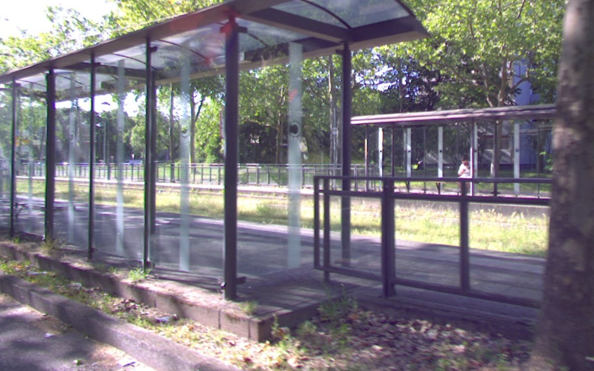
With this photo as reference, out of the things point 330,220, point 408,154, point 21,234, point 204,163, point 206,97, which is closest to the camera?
point 21,234

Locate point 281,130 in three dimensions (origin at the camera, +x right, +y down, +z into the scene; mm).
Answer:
(-1513, -5829, 58779)

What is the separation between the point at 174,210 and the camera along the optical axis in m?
15.8

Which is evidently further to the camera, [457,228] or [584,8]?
[457,228]

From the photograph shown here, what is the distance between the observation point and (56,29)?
36.7 meters

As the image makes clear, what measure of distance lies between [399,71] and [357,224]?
85.9 ft

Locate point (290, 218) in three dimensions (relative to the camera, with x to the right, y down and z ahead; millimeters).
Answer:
(-117, 752, 12932)

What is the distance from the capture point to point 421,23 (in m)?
4.91

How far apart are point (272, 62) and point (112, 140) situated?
7.01ft

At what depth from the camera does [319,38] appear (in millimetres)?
5809

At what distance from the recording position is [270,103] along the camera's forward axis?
180ft

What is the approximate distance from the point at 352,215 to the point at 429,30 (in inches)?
292

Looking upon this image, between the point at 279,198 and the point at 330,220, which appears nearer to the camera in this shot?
the point at 330,220

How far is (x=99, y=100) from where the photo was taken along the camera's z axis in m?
6.56

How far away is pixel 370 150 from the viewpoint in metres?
49.2

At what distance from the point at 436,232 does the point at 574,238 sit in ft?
8.01

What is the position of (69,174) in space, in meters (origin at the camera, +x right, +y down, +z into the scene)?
(-2.77, -0.15, 7.05)

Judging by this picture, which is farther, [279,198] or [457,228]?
[279,198]

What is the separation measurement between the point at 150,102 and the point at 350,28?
2.11 meters

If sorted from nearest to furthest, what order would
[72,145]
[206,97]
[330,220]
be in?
[72,145], [330,220], [206,97]

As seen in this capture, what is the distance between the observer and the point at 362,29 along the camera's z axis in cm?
535

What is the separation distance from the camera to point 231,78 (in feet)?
14.7

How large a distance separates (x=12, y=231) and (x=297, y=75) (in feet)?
21.0
